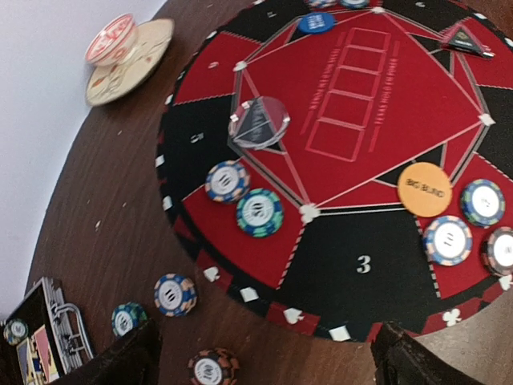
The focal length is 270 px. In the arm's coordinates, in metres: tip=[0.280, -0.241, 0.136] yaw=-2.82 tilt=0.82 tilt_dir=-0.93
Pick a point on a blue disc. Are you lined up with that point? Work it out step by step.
Blue disc: at (316, 22)
Going straight down, the gripper lands at: (316, 314)
Error right in the picture: about 0.030 m
Error up in the picture: about 0.334 m
Picture right, in the arm's axes = (cos(yaw), sin(yaw)) = (cos(-2.82), sin(-2.82)) = (-0.949, -0.316)
Picture up, in the arm's axes = (-sin(yaw), cos(yaw)) = (0.316, -0.949)
Move = error right * picture right + error up * picture up = 0.030 * (-0.949, -0.316) + 0.334 * (0.316, -0.949) = (0.077, -0.326) m
Goal = tip + move = (0.280, -0.241) + (0.077, -0.326) = (0.357, -0.567) m
Distance to move = sqrt(0.077^2 + (-0.326)^2) = 0.335 m
Lined up (within 0.02 m)? 0.335 >= 0.02, so no
